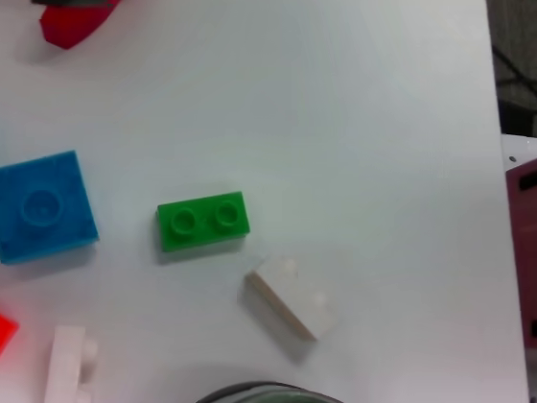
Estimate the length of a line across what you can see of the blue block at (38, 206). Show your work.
Actual span ≈ 3.3 cm
Edge pixels: (27, 161), (50, 253)
Span in the image = √((50 − 27)² + (253 − 161)²) = 95 px
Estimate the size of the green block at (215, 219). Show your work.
Actual span ≈ 3.1 cm
Edge pixels: (160, 229), (246, 214)
Span in the image = √((246 − 160)² + (229 − 214)²) = 87 px
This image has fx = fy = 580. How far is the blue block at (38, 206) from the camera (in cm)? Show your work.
Distance from the camera = focal length × actual span / span in the image = 580 × 3.3 / 95 = 20.1 cm
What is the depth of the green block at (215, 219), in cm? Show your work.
Distance from the camera = focal length × actual span / span in the image = 580 × 3.1 / 87 = 20.7 cm
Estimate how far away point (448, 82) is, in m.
0.243
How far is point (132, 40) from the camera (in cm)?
22.6
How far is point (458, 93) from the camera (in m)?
0.243
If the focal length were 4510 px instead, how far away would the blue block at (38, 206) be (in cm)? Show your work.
Distance from the camera = focal length × actual span / span in the image = 4510 × 3.3 / 95 = 156.7 cm
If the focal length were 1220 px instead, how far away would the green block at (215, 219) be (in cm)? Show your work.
Distance from the camera = focal length × actual span / span in the image = 1220 × 3.1 / 87 = 43.5 cm
